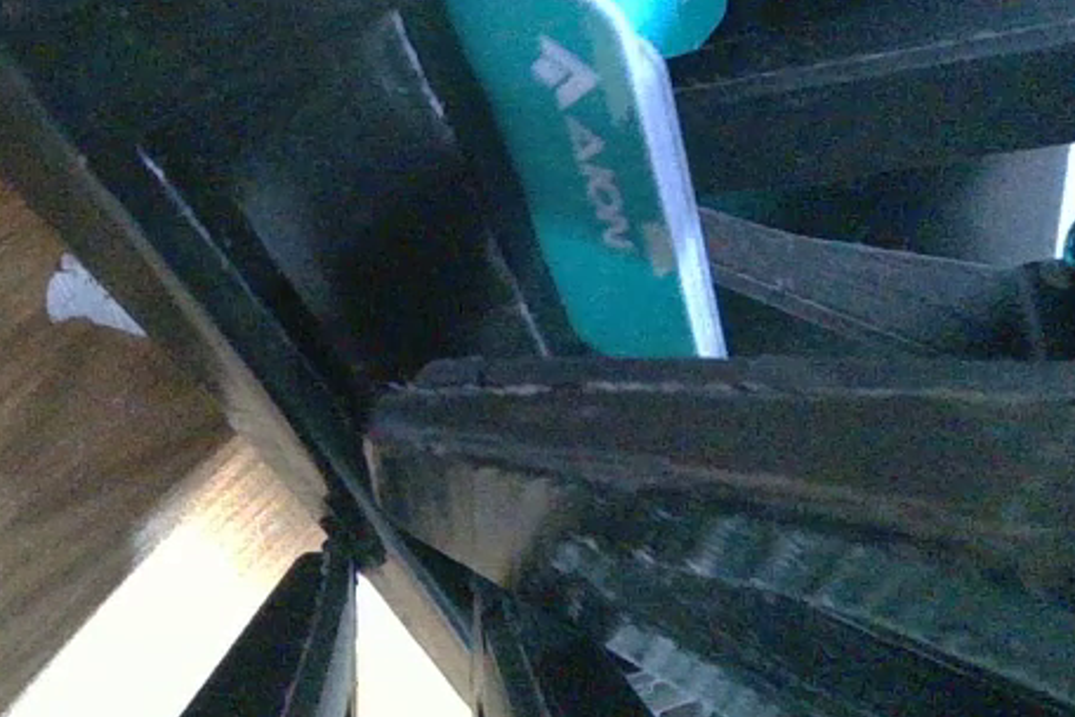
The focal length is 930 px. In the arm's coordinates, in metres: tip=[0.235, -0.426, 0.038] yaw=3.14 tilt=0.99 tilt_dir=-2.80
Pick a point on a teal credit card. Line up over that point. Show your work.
Teal credit card: pixel (574, 83)
Spot straight below the gripper: (411, 608)
Gap right in the image ≈ -0.021 m (as if seen from straight overhead; perspective puts the point's pixel right of the landing spot)
Gap up in the image ≈ 0.052 m
Image right, in the arm's axes = (cos(yaw), sin(yaw)) = (cos(3.14), sin(3.14)) = (-1.000, 0.002)
Image up, in the arm's axes = (-sin(yaw), cos(yaw)) = (-0.002, -1.000)
Move = gap right · image right + gap up · image up = -0.021 · (-1.000, 0.002) + 0.052 · (-0.002, -1.000) = (0.021, -0.052) m
Goal = tip + move = (0.235, -0.426) + (0.021, -0.052) = (0.256, -0.478) m
Length of the move = √(0.021² + (-0.052)²) = 0.056 m
Lined up before moving (within 0.02 m)? 0.056 ≥ 0.02, so no
